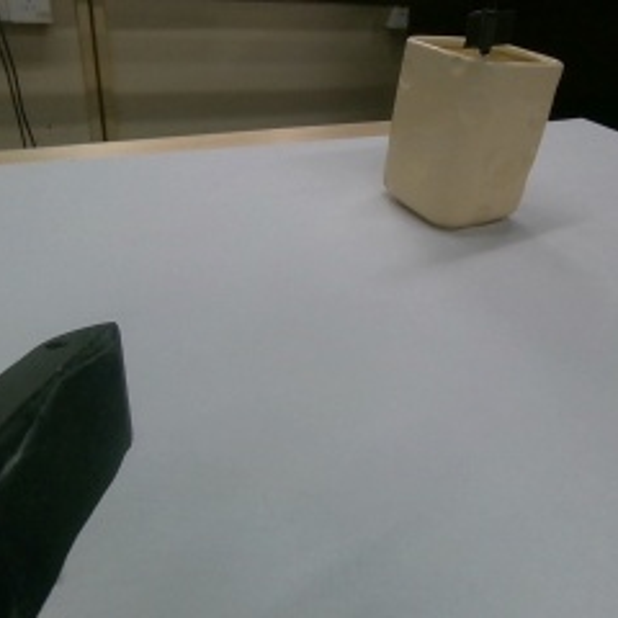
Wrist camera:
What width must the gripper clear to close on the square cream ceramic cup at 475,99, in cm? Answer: 9.7cm
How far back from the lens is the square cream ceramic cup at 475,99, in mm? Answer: 326mm
